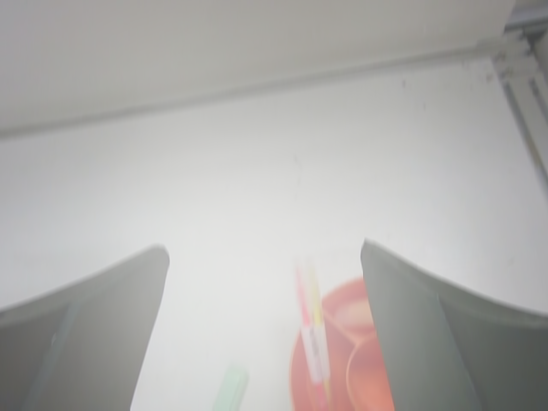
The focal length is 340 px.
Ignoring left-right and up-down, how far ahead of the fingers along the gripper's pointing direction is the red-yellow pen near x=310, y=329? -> 11 millimetres
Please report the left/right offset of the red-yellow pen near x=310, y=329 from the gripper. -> Right by 31 millimetres
